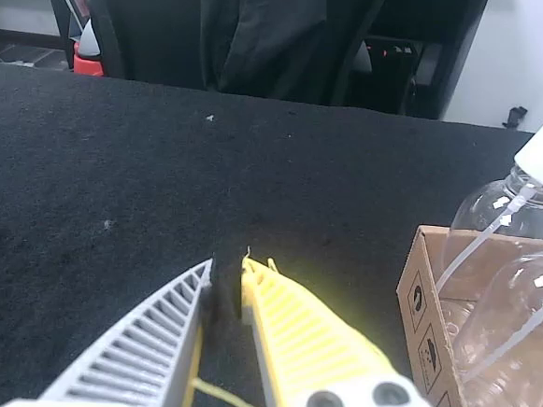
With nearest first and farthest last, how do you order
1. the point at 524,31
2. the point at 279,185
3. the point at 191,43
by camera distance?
1. the point at 279,185
2. the point at 191,43
3. the point at 524,31

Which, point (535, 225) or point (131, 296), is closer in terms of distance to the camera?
point (535, 225)

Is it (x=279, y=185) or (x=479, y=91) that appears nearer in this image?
(x=279, y=185)

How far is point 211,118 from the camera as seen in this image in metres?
0.394

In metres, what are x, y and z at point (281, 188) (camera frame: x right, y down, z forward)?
(0.008, -0.012, 0.319)

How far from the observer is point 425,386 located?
0.638 feet

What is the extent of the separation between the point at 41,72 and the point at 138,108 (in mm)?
137

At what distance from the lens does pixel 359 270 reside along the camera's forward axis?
26.1 centimetres

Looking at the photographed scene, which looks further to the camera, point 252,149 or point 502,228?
point 252,149

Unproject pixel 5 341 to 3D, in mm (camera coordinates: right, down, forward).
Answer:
(-134, 69, 211)

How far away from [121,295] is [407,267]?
0.158 meters

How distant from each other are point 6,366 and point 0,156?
19.2cm

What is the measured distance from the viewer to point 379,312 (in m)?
0.239

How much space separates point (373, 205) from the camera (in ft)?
1.016

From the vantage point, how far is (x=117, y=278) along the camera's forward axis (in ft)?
0.805

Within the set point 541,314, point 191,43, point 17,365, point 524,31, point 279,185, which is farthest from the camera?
point 524,31

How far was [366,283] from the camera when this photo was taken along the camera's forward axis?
25.4cm

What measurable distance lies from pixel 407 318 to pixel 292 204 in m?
0.115

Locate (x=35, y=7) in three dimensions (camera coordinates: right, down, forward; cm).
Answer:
(-101.3, -84.3, 180.3)

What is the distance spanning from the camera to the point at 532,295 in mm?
150

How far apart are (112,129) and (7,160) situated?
84 mm

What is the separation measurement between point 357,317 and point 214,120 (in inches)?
9.05

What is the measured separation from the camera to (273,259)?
0.264 m
